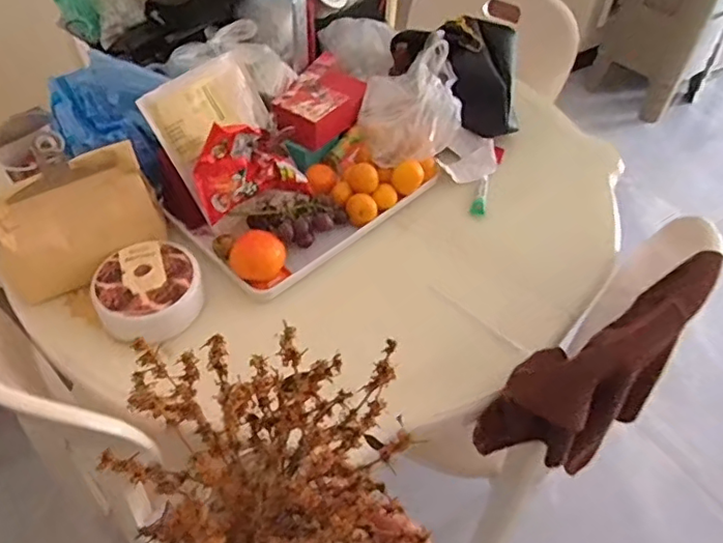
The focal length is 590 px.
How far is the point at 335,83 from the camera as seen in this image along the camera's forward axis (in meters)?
0.978

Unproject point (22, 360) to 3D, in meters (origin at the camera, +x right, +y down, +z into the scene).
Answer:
(-0.489, 0.126, 0.813)

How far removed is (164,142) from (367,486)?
0.560 metres

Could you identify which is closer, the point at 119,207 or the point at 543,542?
the point at 119,207

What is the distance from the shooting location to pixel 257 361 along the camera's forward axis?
1.474 feet

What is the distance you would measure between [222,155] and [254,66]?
227mm

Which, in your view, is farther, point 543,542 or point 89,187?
point 543,542

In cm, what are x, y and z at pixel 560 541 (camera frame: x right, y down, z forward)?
(44.5, 60.7, 138.6)

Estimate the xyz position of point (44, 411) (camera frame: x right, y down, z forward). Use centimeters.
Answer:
(-32.4, 14.2, 57.9)

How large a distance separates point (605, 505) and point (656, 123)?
4.652 ft

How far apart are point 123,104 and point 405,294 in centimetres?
50.8

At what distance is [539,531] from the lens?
139.5 cm

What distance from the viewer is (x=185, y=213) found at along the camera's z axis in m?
0.861

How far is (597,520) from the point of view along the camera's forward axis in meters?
1.364

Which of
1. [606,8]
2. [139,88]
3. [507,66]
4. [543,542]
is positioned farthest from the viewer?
[606,8]

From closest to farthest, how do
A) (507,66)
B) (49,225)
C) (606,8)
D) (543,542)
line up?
(49,225) < (507,66) < (543,542) < (606,8)

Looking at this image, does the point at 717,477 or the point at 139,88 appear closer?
the point at 139,88

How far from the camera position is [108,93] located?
0.846m

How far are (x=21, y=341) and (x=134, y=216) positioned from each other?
10.75 inches

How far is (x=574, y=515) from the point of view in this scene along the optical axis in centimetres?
137.9

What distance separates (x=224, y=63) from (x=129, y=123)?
0.168 metres

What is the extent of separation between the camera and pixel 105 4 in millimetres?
964

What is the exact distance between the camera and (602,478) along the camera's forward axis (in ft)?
4.627
